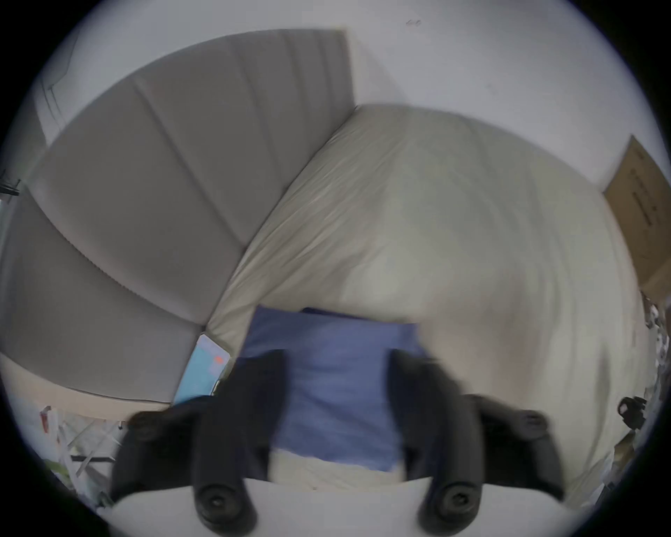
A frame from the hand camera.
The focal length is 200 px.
Q1. Which has more distance from the camera: the spot at pixel 171,201 or the spot at pixel 499,278? Tell me briefly.
A1. the spot at pixel 499,278

Q2. Which has more distance from the camera: the spot at pixel 438,316 or the spot at pixel 322,200? Tell me briefly.
A2. the spot at pixel 322,200

Q3. Which has more distance from the camera: the spot at pixel 333,194 or the spot at pixel 496,272? Tell me briefly.
A3. the spot at pixel 333,194

Q4. Looking at this photo, what's the depth of the spot at pixel 391,151? A rough figure will do. Tell me briefly.
A4. 46cm.

